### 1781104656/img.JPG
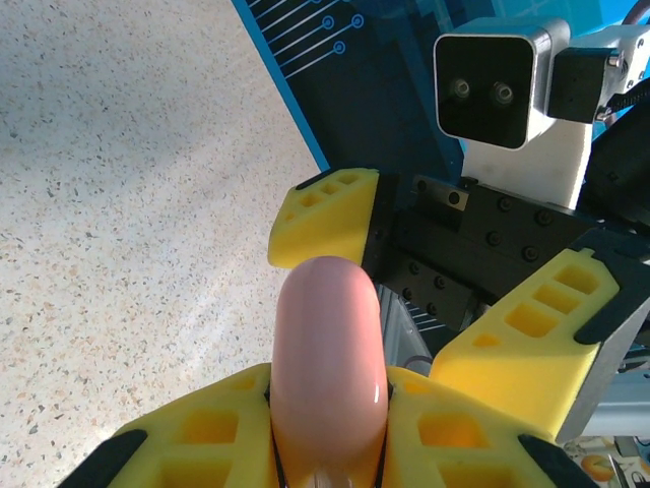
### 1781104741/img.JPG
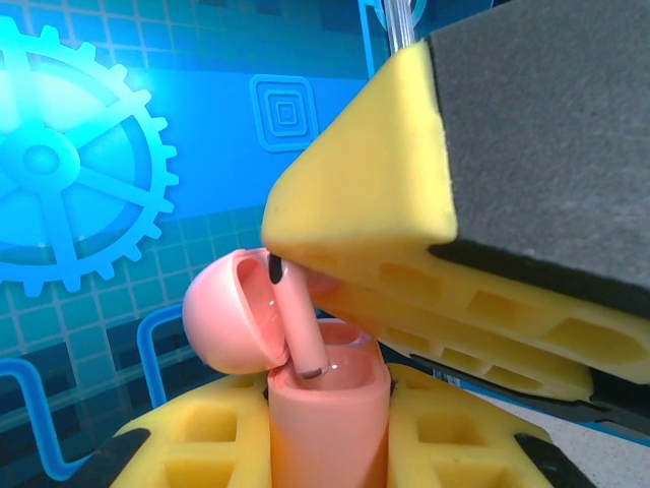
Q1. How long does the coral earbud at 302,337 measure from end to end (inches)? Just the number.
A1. 0.8

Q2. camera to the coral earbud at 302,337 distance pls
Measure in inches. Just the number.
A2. 2.6

